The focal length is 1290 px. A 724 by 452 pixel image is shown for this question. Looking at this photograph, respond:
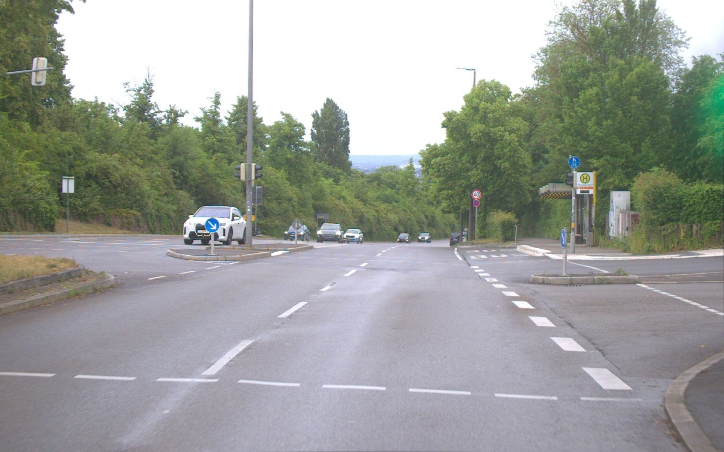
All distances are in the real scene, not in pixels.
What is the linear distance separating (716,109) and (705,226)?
1513cm

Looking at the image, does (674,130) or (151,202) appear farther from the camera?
(151,202)

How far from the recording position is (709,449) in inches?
339

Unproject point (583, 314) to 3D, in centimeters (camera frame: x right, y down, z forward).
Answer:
(345, 143, 1996)

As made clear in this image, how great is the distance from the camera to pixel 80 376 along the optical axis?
11.7 metres

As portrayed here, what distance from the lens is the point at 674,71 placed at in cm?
5445

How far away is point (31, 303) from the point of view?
1709 centimetres

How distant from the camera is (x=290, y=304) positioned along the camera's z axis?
2001 centimetres

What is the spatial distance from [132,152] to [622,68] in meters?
34.4

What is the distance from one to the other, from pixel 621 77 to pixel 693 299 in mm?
33746

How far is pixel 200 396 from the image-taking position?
10609mm

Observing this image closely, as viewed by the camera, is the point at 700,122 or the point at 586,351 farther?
the point at 700,122

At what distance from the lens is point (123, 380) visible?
11570mm

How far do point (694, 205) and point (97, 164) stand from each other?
136ft

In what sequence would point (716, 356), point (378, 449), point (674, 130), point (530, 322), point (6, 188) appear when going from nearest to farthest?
point (378, 449) → point (716, 356) → point (530, 322) → point (674, 130) → point (6, 188)

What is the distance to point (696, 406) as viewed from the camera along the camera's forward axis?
10.3 meters

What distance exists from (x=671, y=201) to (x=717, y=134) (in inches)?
514

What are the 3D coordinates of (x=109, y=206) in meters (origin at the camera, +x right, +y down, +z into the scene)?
(-14.32, -0.87, 74.11)

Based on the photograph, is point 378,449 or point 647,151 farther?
point 647,151

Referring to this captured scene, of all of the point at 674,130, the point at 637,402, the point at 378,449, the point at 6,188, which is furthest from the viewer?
the point at 6,188

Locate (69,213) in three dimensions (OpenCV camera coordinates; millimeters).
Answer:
(-14207, -388, 63252)

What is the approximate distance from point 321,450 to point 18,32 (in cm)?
1600

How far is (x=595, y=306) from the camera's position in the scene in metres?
21.7
